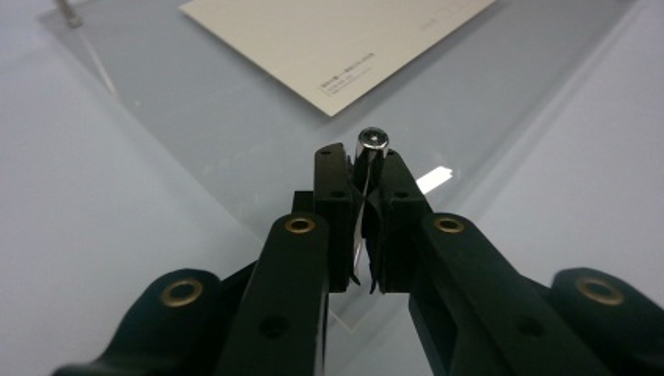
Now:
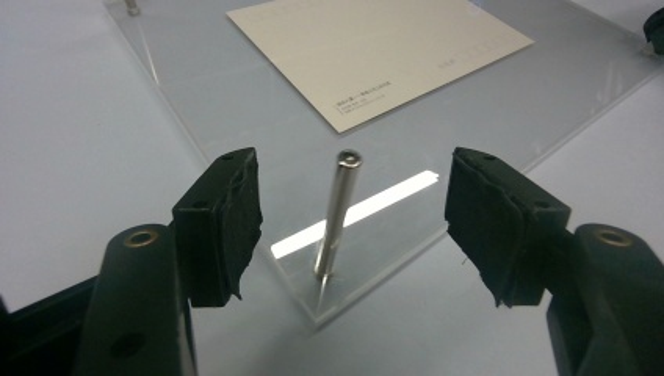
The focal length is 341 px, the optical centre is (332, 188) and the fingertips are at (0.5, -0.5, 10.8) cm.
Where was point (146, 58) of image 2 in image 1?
[99, 72]
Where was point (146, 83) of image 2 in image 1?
[103, 100]
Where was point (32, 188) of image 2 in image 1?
out of view
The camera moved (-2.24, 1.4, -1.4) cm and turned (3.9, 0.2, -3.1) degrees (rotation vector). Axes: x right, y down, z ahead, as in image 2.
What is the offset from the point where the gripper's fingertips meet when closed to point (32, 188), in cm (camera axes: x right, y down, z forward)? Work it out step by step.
Match in image 1: out of view, so can't triangulate
Depth ≈ 16.8 cm
Right of the camera ≈ -15.0 cm
Down from the camera ≈ 0.0 cm
Offset = (right, down, depth) - fingertips = (-15.0, 0.0, 16.8) - (0.5, -0.5, 10.8) = (-15.5, 0.5, 6.0) cm
Would the fingertips close on that exact spot? no
